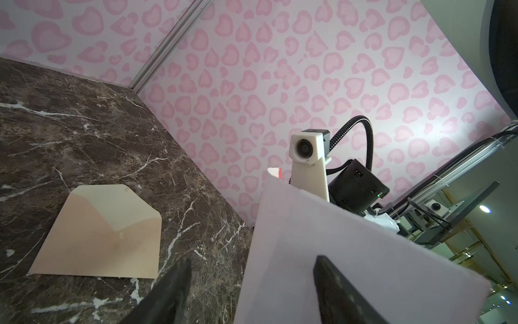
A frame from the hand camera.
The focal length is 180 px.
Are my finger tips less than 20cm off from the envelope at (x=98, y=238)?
no
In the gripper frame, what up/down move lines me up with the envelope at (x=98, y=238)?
down: 13.9cm
